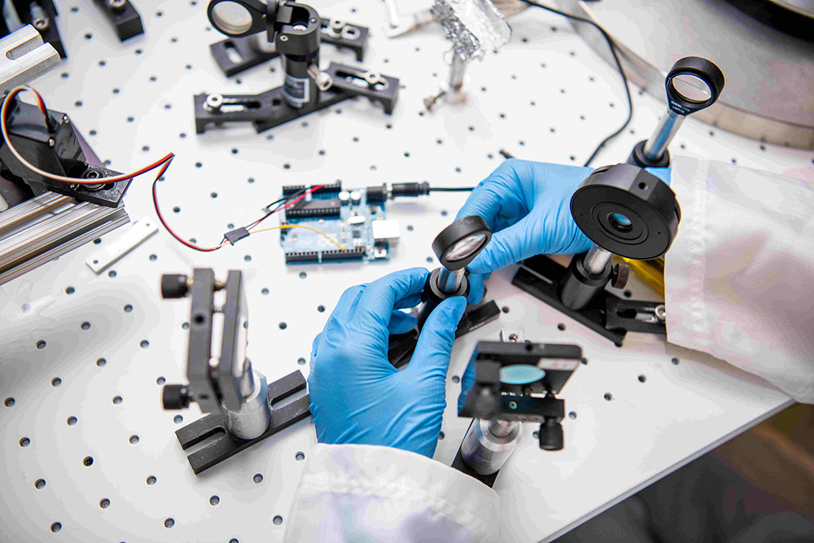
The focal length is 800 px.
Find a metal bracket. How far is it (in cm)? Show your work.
Position in the image: (284, 113)
Endpoints: (196, 116), (398, 82)
Size in the image = √((398 - 196)² + (116 - 82)²) = 205 px
True size ≈ 14.2 cm
Depth = focal length · true size / size in the image = 800 · 14.2 / 205 = 55.4 cm
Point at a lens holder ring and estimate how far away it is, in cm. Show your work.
Position in the image: (631, 205)
Endpoints: (576, 190), (677, 233)
Size in the image = √((677 - 576)² + (233 - 190)²) = 110 px
True size ≈ 5.6 cm
Depth = focal length · true size / size in the image = 800 · 5.6 / 110 = 40.7 cm
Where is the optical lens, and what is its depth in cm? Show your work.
Position in the image: (521, 374)
Endpoints: (500, 375), (545, 372)
Size in the image = √((545 - 500)² + (375 - 372)²) = 45 px
True size ≈ 2.0 cm
Depth = focal length · true size / size in the image = 800 · 2.0 / 45 = 35.6 cm
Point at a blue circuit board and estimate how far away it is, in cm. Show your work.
Position in the image: (335, 226)
Endpoints: (280, 232), (384, 219)
Size in the image = √((384 - 280)² + (232 - 219)²) = 105 px
True size ≈ 6.7 cm
Depth = focal length · true size / size in the image = 800 · 6.7 / 105 = 51.0 cm
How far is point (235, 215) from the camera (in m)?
0.522
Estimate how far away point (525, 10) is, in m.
0.640
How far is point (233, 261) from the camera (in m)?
0.508
